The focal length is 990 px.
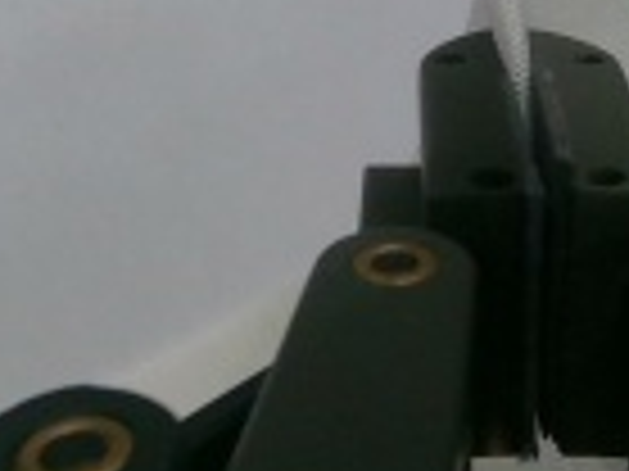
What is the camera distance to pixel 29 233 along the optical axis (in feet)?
0.504

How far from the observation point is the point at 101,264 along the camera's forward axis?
152 mm

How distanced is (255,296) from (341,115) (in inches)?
1.40

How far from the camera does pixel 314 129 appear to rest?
16.5 cm

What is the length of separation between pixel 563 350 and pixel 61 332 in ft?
0.275

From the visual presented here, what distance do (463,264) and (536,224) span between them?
0.013 m

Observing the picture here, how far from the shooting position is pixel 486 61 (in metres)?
0.116

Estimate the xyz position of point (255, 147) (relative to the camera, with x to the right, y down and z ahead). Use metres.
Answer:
(-0.009, -0.015, 0.163)

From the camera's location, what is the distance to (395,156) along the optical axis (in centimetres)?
16.4

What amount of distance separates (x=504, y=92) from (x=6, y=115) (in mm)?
89

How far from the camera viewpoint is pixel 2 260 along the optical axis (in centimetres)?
15.2

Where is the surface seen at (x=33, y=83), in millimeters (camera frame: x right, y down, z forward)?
(-45, -25, 165)

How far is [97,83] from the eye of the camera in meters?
0.166

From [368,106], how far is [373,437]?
111mm

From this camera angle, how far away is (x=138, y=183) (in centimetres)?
15.8

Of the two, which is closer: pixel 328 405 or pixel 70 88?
pixel 328 405

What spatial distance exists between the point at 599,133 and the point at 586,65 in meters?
0.021

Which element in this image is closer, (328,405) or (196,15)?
(328,405)

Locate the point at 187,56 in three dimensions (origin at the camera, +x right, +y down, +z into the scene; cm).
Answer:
(-2.1, -3.1, 17.0)

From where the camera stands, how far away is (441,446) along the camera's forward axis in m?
0.061
